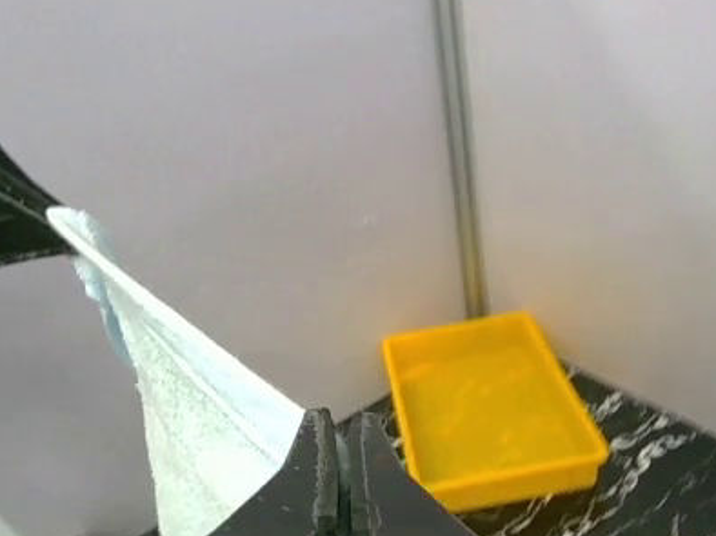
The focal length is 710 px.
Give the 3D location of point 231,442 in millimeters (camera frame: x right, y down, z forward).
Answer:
(-36, 49, 198)

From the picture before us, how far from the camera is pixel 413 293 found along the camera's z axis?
3.864ft

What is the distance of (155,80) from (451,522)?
84.2 cm

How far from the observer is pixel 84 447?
925mm

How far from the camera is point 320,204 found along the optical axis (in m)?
1.028

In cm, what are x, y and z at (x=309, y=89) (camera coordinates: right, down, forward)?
(-6.4, -23.4, 96.5)

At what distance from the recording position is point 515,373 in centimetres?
113.0

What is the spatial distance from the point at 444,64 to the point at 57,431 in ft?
2.428

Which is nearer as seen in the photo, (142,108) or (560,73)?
(142,108)

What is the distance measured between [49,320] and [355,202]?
451mm

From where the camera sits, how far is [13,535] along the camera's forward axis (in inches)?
24.97

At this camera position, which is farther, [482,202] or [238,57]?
[482,202]

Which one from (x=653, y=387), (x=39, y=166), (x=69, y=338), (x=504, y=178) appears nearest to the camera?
(x=39, y=166)

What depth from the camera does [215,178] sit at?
0.928 meters

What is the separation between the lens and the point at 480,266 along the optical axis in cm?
121.4

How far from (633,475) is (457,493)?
235 millimetres

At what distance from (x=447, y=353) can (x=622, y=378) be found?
279mm

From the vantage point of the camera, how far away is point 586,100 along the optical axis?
35.76 inches

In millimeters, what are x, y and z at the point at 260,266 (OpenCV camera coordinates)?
(-136, -1, 1002)

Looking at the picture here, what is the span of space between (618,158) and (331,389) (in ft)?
1.798

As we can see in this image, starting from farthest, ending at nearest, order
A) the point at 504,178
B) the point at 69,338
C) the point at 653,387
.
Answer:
the point at 504,178
the point at 653,387
the point at 69,338

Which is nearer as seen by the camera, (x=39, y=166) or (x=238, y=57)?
(x=39, y=166)

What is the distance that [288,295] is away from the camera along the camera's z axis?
104.0 centimetres
